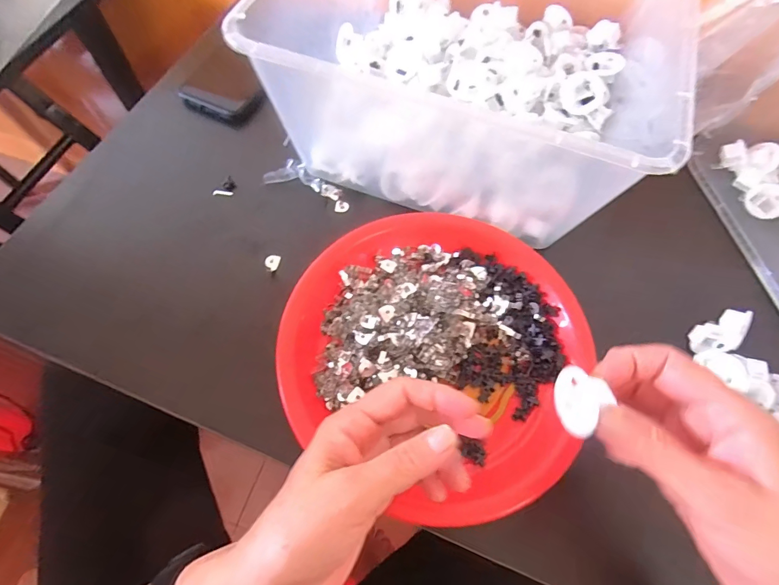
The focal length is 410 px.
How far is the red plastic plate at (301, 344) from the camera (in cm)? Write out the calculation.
Edge pixels: (274, 364), (596, 364)
Actual span ≈ 25.1 cm
Span in the image = 596 − 274 = 322 px
Distance = focal length × actual span / span in the image = 410 × 25.1 / 322 = 32.0 cm
